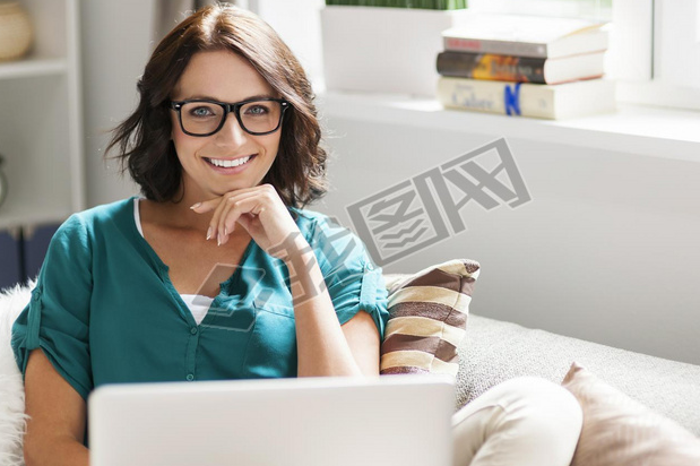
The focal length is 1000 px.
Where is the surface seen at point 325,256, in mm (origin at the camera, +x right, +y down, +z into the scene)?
(-43, 40, 1731)

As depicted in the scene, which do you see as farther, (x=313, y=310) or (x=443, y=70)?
(x=443, y=70)

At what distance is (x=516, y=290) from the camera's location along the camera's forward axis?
217 cm

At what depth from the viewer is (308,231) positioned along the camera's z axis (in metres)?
1.76

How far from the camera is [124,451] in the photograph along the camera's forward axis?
3.30 feet

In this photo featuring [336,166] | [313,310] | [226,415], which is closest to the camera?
[226,415]

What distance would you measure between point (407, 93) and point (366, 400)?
1.48 m

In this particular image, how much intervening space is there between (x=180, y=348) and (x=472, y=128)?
84cm

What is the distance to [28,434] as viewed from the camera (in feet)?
5.09

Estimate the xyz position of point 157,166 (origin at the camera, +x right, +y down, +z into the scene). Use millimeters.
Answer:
(-336, -116, 1757)

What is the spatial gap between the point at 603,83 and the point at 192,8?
3.45 feet

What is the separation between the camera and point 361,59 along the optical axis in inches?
96.4

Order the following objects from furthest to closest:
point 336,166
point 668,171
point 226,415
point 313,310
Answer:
point 336,166, point 668,171, point 313,310, point 226,415

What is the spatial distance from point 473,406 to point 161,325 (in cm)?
52

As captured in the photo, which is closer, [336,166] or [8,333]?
[8,333]

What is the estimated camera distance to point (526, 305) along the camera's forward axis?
215 centimetres

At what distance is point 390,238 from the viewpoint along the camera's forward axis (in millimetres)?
2309

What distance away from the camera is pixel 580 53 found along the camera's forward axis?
2.08m

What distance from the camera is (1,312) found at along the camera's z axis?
179cm

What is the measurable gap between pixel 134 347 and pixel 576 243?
94cm

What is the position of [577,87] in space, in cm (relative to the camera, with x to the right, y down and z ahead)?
(47, -30, 205)

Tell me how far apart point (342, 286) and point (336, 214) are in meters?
0.78
